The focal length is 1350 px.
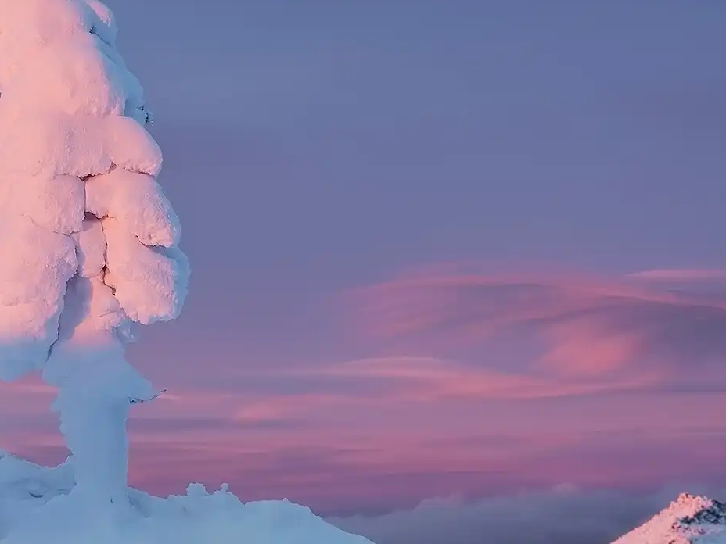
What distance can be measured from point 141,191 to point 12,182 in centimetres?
172

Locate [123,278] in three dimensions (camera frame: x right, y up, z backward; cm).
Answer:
(-315, -9, -1827)

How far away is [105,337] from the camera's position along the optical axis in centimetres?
1844

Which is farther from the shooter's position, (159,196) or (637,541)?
(637,541)

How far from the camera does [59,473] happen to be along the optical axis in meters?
19.3

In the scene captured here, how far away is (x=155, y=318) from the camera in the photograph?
18.3 meters

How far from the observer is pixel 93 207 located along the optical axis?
18314 millimetres

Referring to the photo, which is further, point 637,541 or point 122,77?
point 637,541

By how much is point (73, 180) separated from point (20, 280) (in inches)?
57.9

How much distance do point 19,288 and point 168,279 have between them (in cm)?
187

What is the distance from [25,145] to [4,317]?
2.26 meters

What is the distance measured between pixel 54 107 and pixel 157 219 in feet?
6.49

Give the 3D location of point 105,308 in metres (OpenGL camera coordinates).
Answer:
(-3.41, -0.49, -18.42)

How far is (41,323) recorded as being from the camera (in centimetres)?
1805

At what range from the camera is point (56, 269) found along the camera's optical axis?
59.3 ft

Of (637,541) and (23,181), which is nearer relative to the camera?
(23,181)

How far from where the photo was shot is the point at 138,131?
60.2 feet

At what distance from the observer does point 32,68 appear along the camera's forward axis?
18322 mm

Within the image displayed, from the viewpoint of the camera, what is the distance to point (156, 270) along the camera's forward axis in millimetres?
18193

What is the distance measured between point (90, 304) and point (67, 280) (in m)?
0.44

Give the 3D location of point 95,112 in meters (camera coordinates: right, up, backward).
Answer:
(-3.49, 2.10, -18.27)
